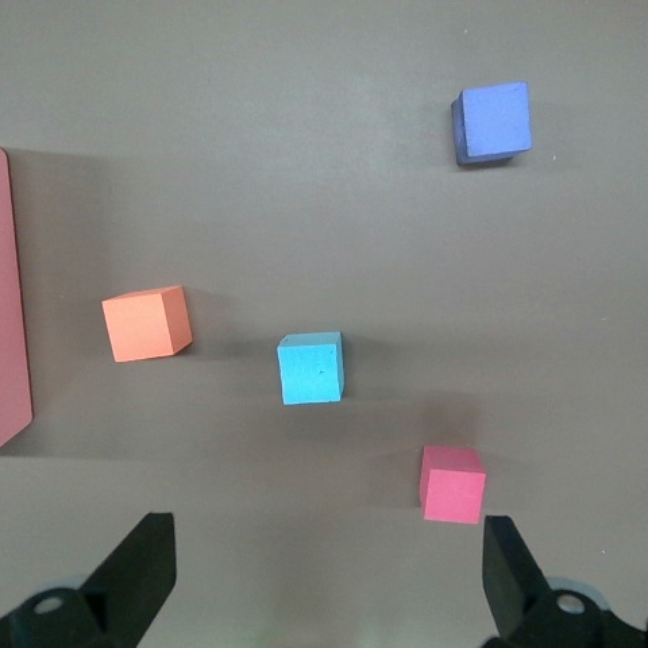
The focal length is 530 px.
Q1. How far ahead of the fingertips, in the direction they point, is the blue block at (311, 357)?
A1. 35.0 centimetres

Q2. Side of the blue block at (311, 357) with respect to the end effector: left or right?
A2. Left

